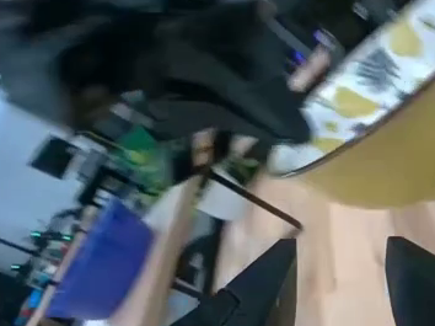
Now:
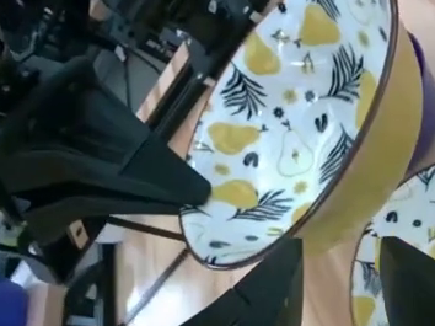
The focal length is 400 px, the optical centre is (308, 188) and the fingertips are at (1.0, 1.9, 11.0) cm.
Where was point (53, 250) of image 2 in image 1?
[178, 163]
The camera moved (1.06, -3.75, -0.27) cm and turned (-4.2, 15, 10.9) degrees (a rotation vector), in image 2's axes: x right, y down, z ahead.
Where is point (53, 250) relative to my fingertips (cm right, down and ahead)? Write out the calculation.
Same point in image 1: (178, 163)
Lens distortion: small
Without the rotation = (178, 163) rotated by (4.2, -15, -10.9) degrees = (42, 168)
Disparity in y = 168 - 250 = -82 px
Pixels from centre = 168 - 188 = -20 px
Depth = (focal length × move down - pixels from centre × move ahead) / disparity = (400 × (-3.75) - (-20) × (-0.27)) / (-82) = (-1500 - 5.4) / (-82) = -1505.4 / (-82) = 18.4 cm
Right of the camera ≈ -11.9 cm
Down from the camera ≈ 2.9 cm
From the fingertips = (right, down, depth) - fingertips = (-11.9, 2.9, 18.4) - (1.0, 1.9, 11.0) = (-12.9, 1.0, 7.4) cm
Is that point where the fingertips would close? no
